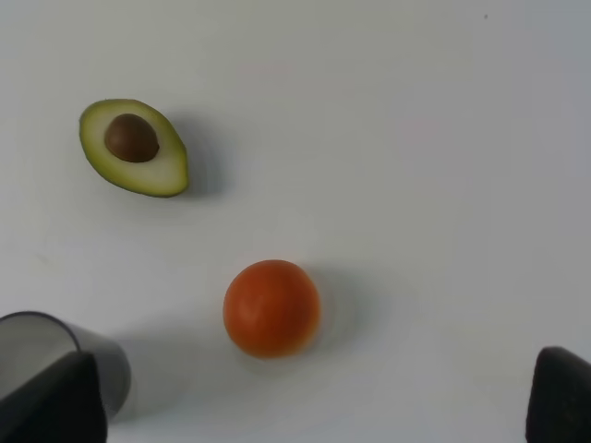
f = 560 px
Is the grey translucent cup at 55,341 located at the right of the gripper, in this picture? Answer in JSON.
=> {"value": false}
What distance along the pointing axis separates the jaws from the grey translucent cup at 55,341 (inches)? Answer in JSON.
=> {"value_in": 7.4}
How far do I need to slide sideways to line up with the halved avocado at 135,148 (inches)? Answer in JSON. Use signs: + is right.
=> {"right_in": -4.4}
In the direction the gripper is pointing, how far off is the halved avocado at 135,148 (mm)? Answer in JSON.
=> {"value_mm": 303}
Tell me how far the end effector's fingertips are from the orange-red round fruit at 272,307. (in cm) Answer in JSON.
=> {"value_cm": 24.2}
